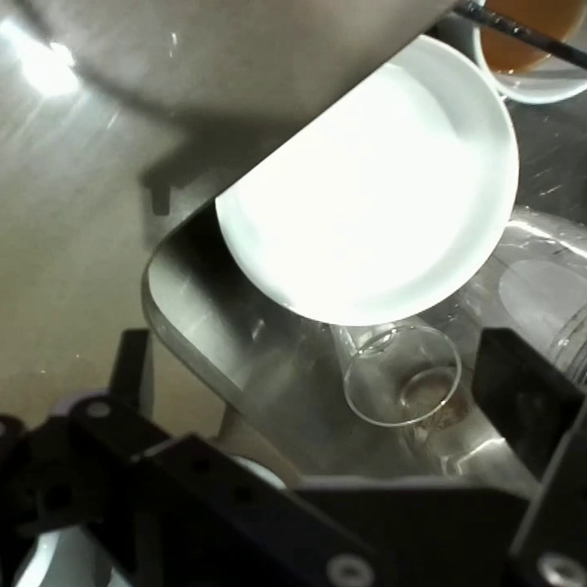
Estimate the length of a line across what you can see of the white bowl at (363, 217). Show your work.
Actual size: about 15.9 cm
Edge pixels: (270, 297), (505, 108)
Size in the image = sqrt((505 - 270)^2 + (297 - 108)^2) = 302 px
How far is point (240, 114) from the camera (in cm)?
19.7
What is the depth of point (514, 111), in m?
0.388
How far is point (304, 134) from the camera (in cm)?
33.2
